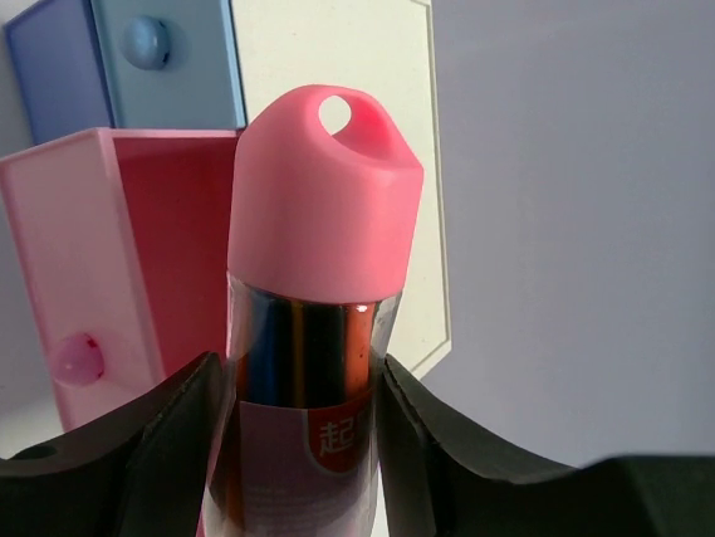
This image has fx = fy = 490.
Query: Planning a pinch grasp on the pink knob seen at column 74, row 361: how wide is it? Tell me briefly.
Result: The pink knob seen at column 74, row 361: about 1.9 centimeters.
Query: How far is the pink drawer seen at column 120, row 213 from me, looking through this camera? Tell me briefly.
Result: 14.4 centimeters, roughly.
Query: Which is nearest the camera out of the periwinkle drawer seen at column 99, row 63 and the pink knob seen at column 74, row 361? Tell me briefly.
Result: the pink knob
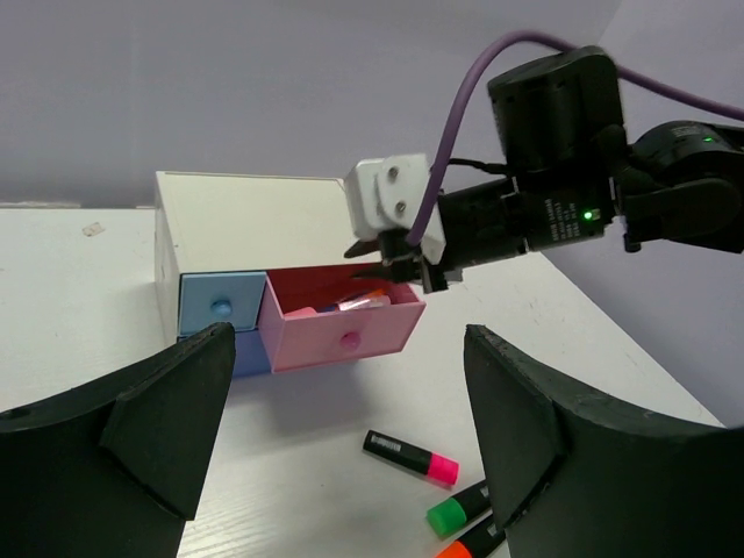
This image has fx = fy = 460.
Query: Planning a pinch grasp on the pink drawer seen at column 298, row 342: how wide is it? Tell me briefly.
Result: The pink drawer seen at column 298, row 342: about 9.5 centimeters.
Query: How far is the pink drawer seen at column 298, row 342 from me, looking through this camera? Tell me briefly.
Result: 42.1 centimeters, roughly.
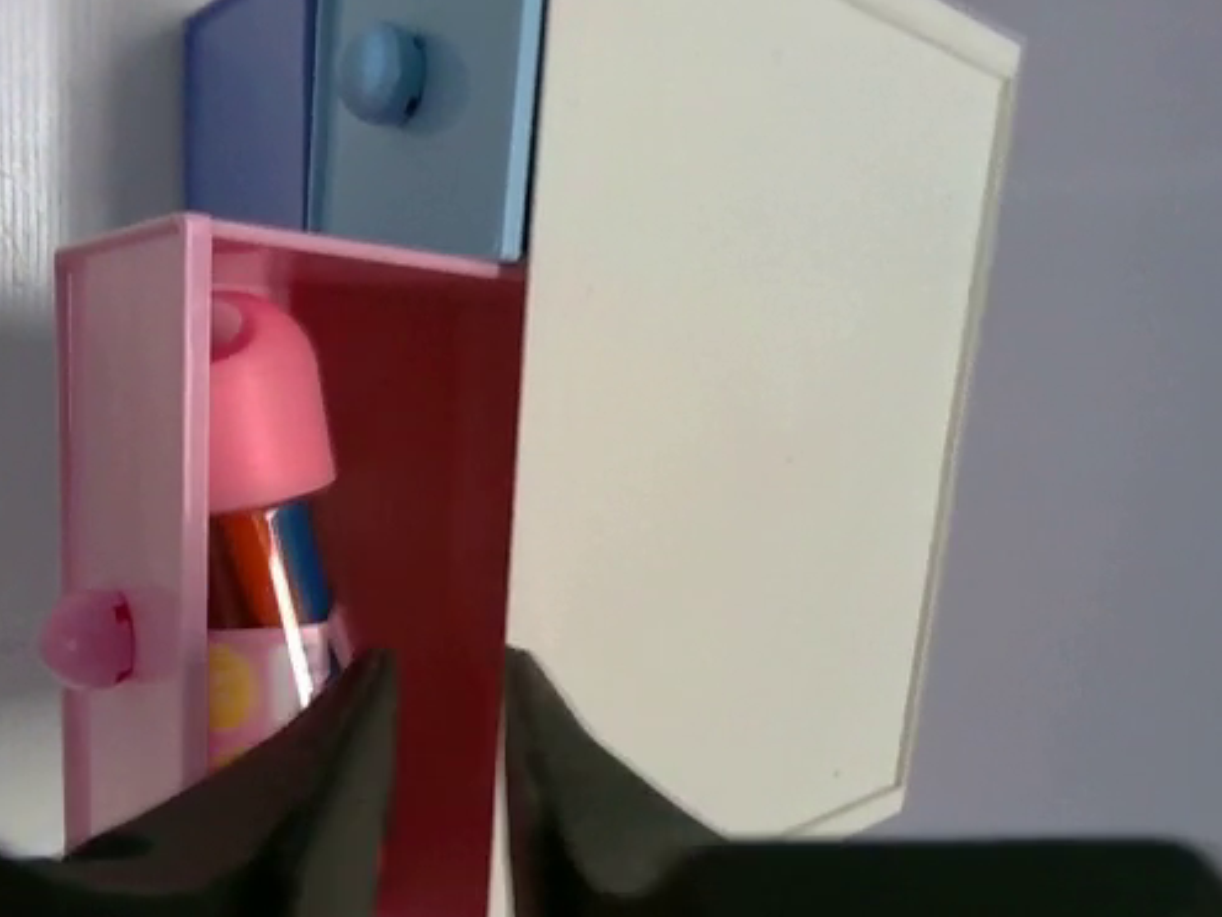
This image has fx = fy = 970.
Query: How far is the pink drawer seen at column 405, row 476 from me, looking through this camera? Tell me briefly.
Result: 21.5 centimeters, roughly.
